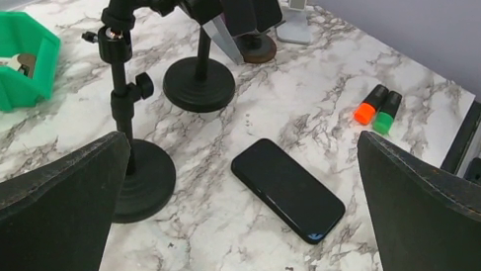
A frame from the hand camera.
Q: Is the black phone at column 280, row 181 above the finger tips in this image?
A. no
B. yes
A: A.
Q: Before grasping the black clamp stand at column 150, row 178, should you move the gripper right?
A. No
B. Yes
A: A.
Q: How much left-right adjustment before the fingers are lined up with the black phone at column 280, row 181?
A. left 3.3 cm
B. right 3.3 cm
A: B.
